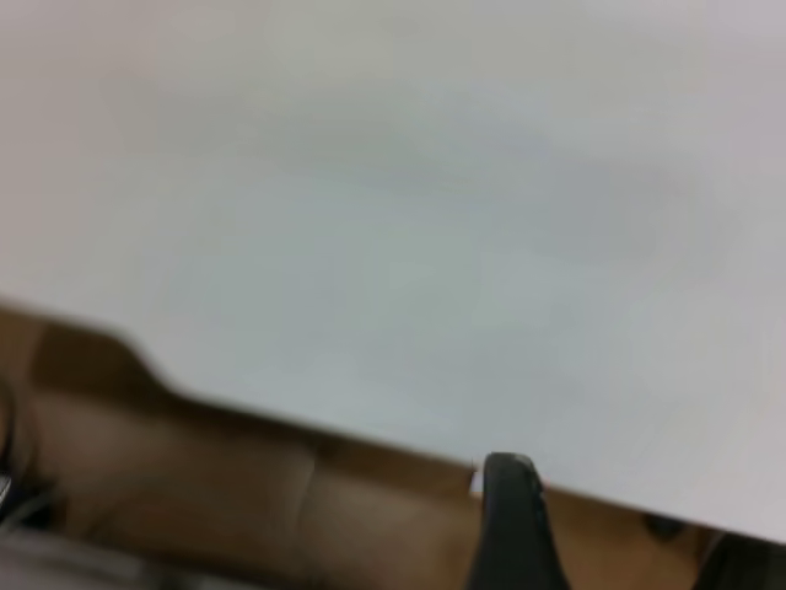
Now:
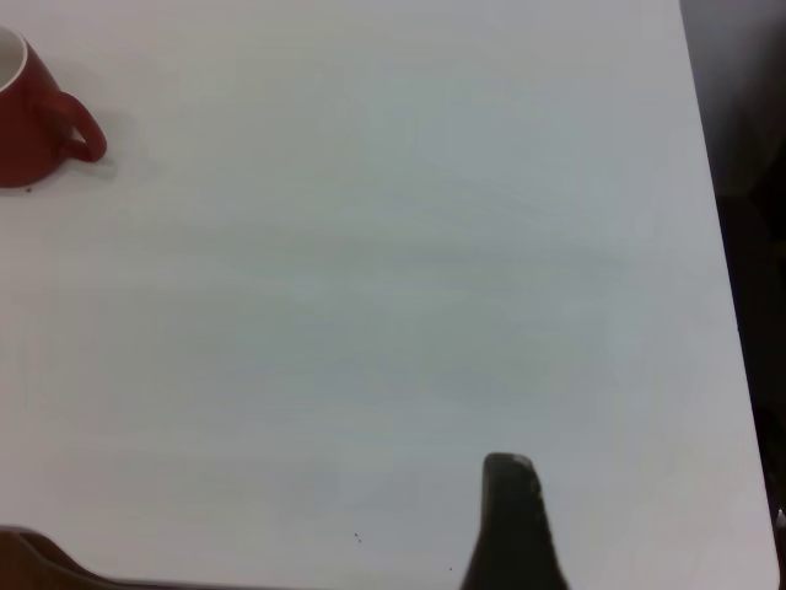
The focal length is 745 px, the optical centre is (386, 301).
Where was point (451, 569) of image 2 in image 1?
[529, 445]
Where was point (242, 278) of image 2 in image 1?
[353, 100]
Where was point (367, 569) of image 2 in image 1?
[444, 430]
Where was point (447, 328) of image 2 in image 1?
[571, 192]
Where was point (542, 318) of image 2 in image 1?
[681, 196]
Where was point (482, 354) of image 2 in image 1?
[604, 227]
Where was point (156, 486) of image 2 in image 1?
[245, 311]
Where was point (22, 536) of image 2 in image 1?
[112, 338]
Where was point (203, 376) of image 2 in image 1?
[301, 205]
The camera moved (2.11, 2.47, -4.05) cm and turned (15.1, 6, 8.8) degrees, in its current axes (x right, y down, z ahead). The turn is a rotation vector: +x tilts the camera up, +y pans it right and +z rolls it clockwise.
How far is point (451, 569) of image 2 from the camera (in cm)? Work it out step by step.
In image 1: (529, 445)
Lens distortion: small
With the camera's turn undone = (529, 445) rotated by (-15.1, -6, -8.8) degrees = (496, 640)
Parallax in y = 640 - 569 = 71 px
Pixels from centre = 640 - 301 = 339 px
Depth = (focal length * move down - pixels from centre * move ahead) / parallax = (745 * 2.47 - 339 * (-4.05)) / 71 = (1840.15 - (-1372.95)) / 71 = 3213.1 / 71 = 45.3 cm
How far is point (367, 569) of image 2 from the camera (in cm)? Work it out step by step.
In image 1: (444, 430)
Lens distortion: small
With the camera's turn undone = (444, 430) rotated by (-15.1, -6, -8.8) degrees = (404, 640)
Parallax in y = 640 - 569 = 71 px
Pixels from centre = 640 - 301 = 339 px
Depth = (focal length * move down - pixels from centre * move ahead) / parallax = (745 * 2.47 - 339 * (-4.05)) / 71 = (1840.15 - (-1372.95)) / 71 = 3213.1 / 71 = 45.3 cm
